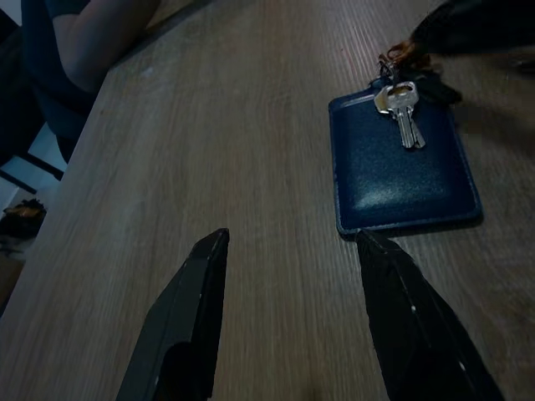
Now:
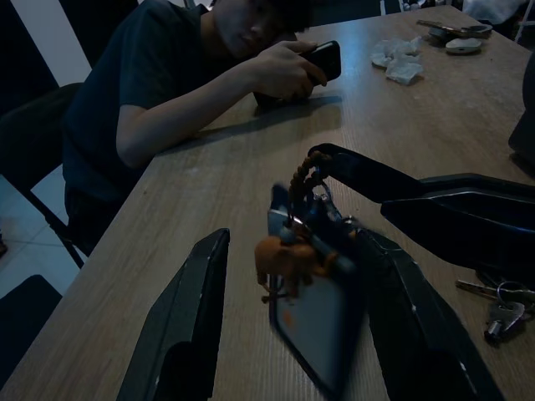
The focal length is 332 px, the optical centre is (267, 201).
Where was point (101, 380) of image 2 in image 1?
[74, 319]
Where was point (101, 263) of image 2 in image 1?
[65, 199]
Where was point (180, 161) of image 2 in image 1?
[134, 66]
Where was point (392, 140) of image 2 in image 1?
out of view
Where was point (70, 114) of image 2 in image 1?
[24, 56]
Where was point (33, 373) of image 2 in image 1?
[14, 324]
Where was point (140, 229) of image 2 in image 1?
[99, 152]
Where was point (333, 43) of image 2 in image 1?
out of view
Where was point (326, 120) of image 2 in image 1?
out of view
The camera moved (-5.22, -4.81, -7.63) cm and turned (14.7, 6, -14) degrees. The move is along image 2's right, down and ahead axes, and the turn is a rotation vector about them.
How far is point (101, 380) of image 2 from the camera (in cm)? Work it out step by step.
Same point in image 1: (74, 319)
Lens distortion: small
Corrected for the turn = (74, 319) rotated by (-14.7, -6, 14) degrees = (-44, 372)
Disparity in x = -44 − 101 = -145 px
Pixels from centre = -44 − 267 = -311 px
Depth = (focal length × move right − pixels from centre × move ahead) / disparity = (332 × (-5.22) − (-311) × (-7.63)) / (-145) = (-1733.04 − 2372.93) / (-145) = -4105.97 / (-145) = 28.3 cm
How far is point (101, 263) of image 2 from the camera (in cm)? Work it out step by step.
Same point in image 1: (65, 199)
Lens distortion: small
Corrected for the turn = (65, 199) rotated by (-14.7, -6, 14) degrees = (8, 230)
Disparity in x = 8 − 101 = -93 px
Pixels from centre = 8 − 267 = -259 px
Depth = (focal length × move right − pixels from centre × move ahead) / disparity = (332 × (-5.22) − (-259) × (-7.63)) / (-93) = (-1733.04 − 1976.17) / (-93) = -3709.21 / (-93) = 39.9 cm
